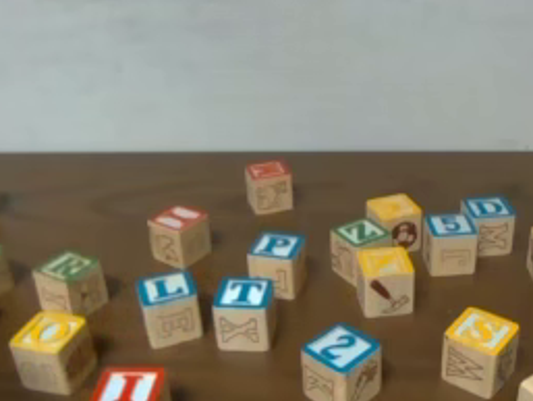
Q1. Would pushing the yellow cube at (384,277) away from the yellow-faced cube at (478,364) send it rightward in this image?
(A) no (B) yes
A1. (A)

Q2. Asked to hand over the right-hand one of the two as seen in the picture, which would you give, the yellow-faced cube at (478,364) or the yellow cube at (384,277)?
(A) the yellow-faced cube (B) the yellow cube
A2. (A)

